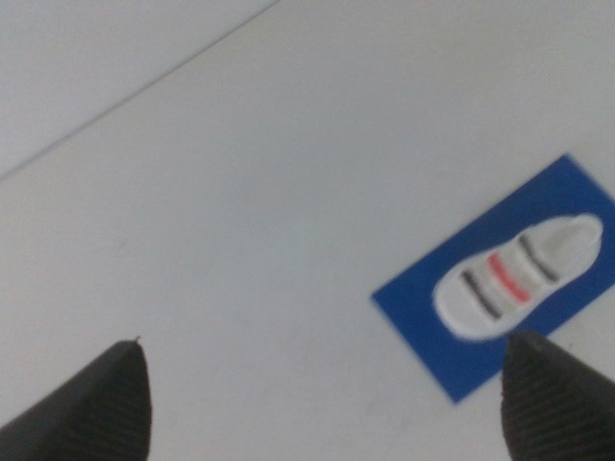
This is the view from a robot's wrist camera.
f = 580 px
Where along the depth axis is the mat at pixel (590, 194), counting from the camera?
Options: 98.0 centimeters | 46.0 centimeters | 21.6 centimeters
Answer: 46.0 centimeters
Find the distance between pixel (408, 169) and the camera.
Options: 48.5 centimeters | 82.0 centimeters | 138.7 centimeters | 28.7 centimeters
Answer: 48.5 centimeters
How far away from the viewer does pixel (77, 283) sit?
Options: 89.5 centimeters | 48.0 centimeters
Answer: 48.0 centimeters
How far off is pixel (187, 51) from whoever took this picture?
Options: 33.8 centimeters | 53.6 centimeters
Answer: 53.6 centimeters
Any idea how far the mat at pixel (590, 194) is from pixel (187, 51)?
Options: 36.8 centimeters | 19.4 centimeters
Answer: 36.8 centimeters
Can you estimate how far pixel (408, 169) is from pixel (77, 283)?
Options: 17.3 centimeters | 28.9 centimeters
Answer: 28.9 centimeters
what depth is pixel (569, 323) at
Options: 42.7 centimeters | 8.9 centimeters | 4.1 centimeters | 19.5 centimeters
Answer: 42.7 centimeters
Quick one: depth of pixel (231, 373)?
Options: 21.2 centimeters | 44.4 centimeters
Answer: 44.4 centimeters
